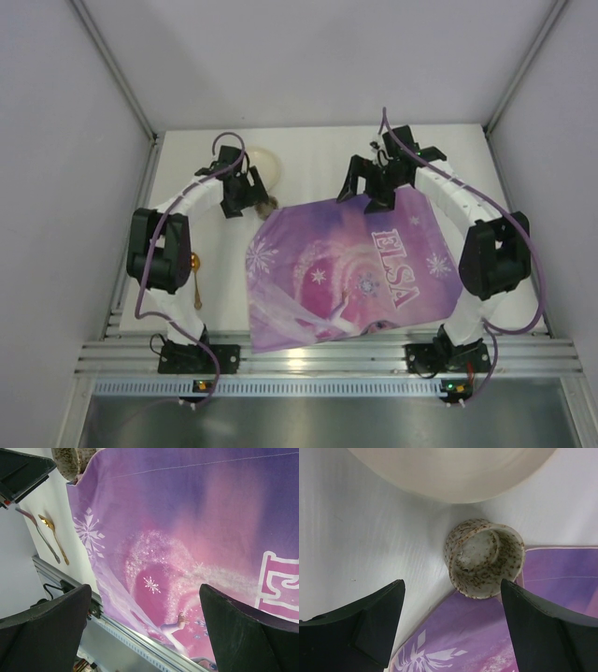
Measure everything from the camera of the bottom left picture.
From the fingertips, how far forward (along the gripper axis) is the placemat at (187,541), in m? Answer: 0.111 m
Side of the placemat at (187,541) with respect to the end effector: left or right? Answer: right
